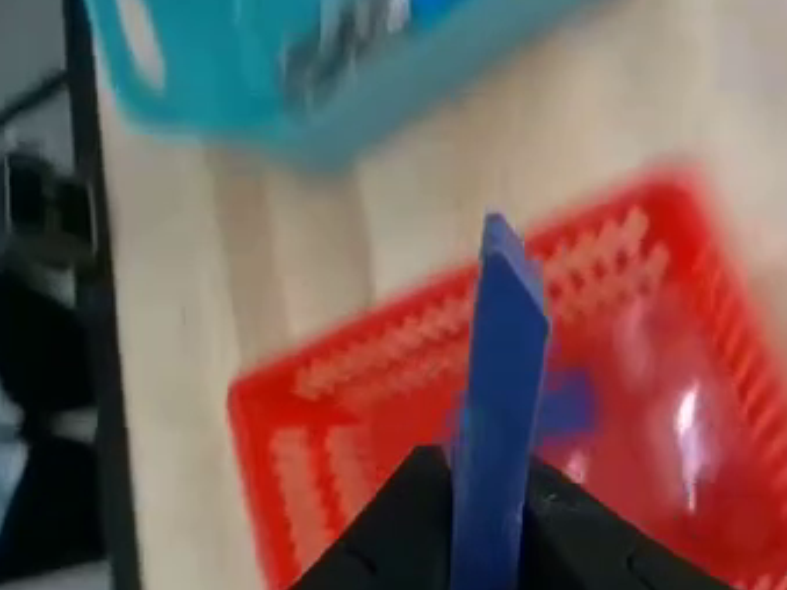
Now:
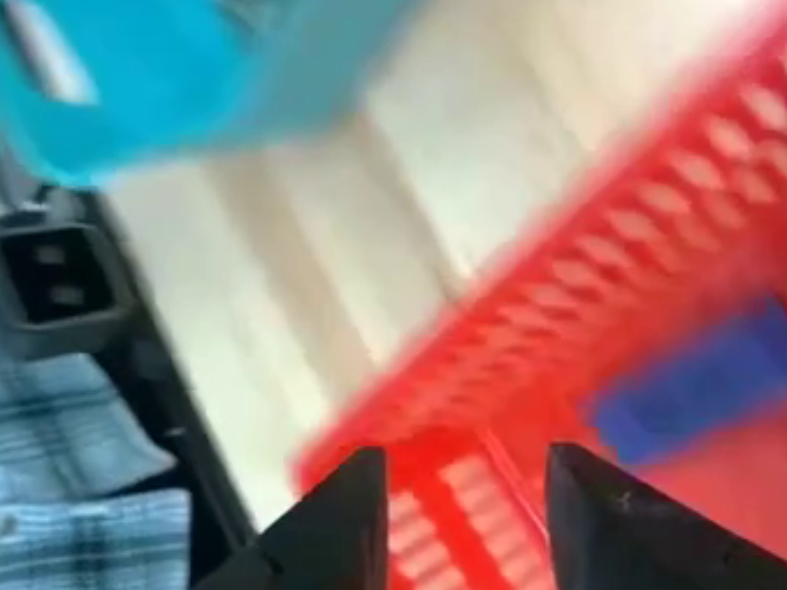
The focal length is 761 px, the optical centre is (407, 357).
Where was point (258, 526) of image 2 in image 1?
[134, 465]
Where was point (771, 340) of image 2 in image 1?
[574, 394]
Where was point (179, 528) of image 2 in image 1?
[2, 491]
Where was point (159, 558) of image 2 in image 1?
out of view
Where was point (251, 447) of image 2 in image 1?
[155, 398]
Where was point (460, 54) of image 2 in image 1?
[434, 161]
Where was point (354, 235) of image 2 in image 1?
[311, 256]
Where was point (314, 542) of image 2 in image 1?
on the gripper
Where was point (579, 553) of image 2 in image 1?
on the gripper
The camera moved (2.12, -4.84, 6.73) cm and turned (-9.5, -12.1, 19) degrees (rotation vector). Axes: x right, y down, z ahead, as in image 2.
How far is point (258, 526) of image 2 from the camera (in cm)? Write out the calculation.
Match in image 1: (134, 465)
Lens distortion: small
Without the rotation = (134, 465) rotated by (9.5, 12.1, -19) degrees = (332, 390)
Disparity in y = 390 - 526 = -136 px
Pixels from centre = 390 - 357 = 33 px
Depth = (focal length * move down - pixels from centre * move ahead) / disparity = (761 * (-4.84) - 33 * 6.73) / (-136) = (-3683.24 - 222.09) / (-136) = -3905.33 / (-136) = 28.7 cm
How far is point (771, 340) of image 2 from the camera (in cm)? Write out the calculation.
Match in image 1: (574, 394)
Lens distortion: small
Without the rotation = (574, 394) rotated by (9.5, 12.1, -19) degrees = (735, 178)
Disparity in y = 178 - 340 = -162 px
Pixels from centre = 178 - 357 = -179 px
Depth = (focal length * move down - pixels from centre * move ahead) / disparity = (761 * (-4.84) - (-179) * 6.73) / (-162) = (-3683.24 - (-1204.67)) / (-162) = -2478.57 / (-162) = 15.3 cm
